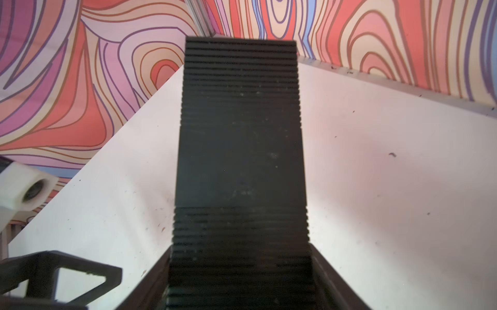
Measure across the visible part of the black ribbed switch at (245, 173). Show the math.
Physical span ≈ 6.3 cm
Opposite edges: (176, 173), (304, 173)
Apparent span = 304 - 176 = 128 px
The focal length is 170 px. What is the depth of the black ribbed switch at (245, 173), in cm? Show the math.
Distance from the camera = focal length × physical span / apparent span = 170 × 6.3 / 128 = 8.4 cm
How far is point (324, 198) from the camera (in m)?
0.245
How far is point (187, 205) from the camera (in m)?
0.082
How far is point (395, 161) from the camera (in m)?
0.238
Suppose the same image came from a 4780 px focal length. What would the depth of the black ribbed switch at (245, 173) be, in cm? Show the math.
Distance from the camera = focal length × physical span / apparent span = 4780 × 6.3 / 128 = 235.3 cm
